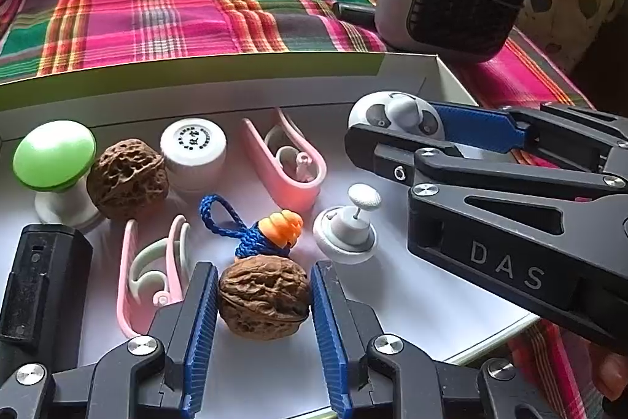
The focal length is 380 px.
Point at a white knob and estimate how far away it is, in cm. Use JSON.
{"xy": [401, 106], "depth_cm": 15.5}
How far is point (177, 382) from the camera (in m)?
0.07
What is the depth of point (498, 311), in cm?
13.7
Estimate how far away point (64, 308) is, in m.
0.10
